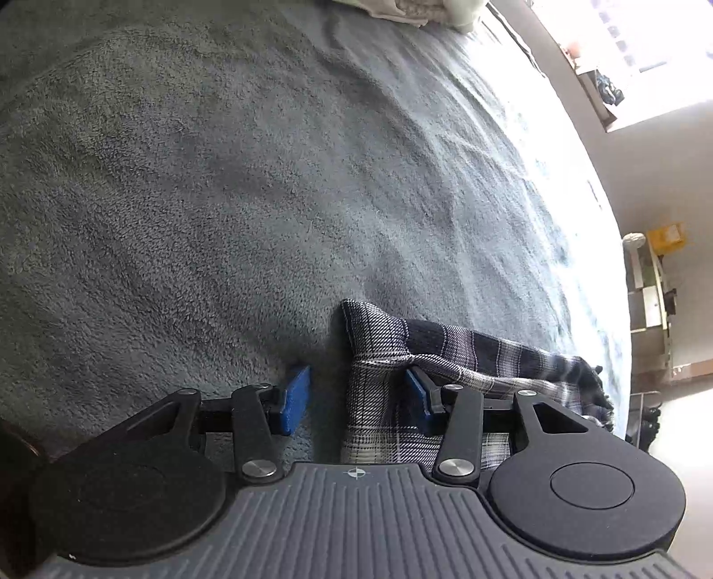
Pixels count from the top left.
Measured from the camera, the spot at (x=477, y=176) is 295 millimetres away.
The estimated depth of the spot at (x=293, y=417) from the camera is 102 millimetres.
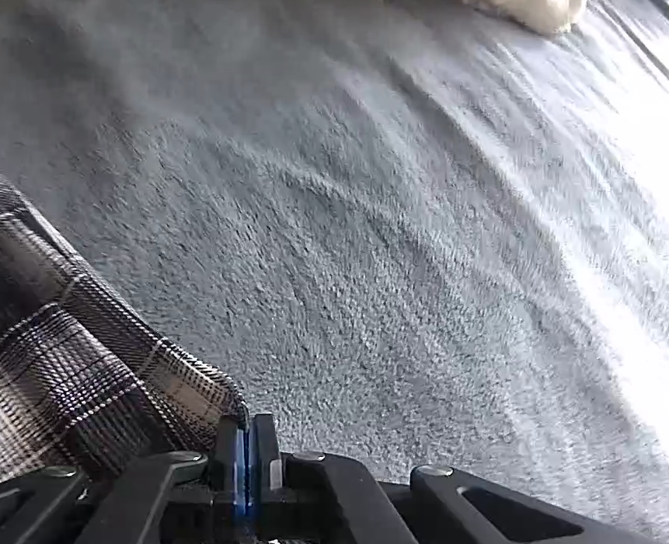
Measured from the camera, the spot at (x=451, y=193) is 289 millimetres away.
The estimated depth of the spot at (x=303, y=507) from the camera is 94 millimetres.
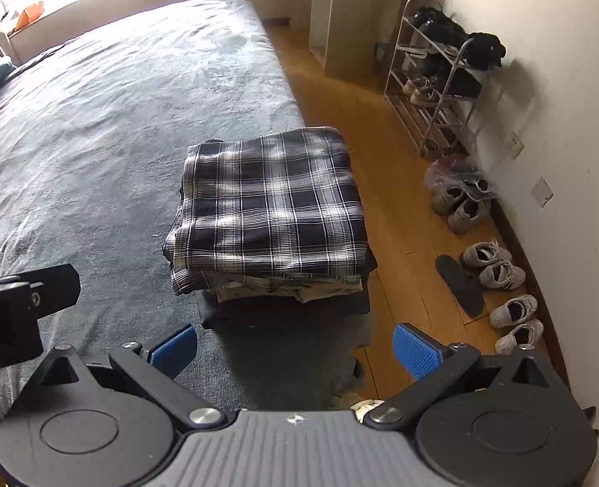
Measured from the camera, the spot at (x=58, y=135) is 625 millimetres away.
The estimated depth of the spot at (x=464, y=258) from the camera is 1035 millimetres.
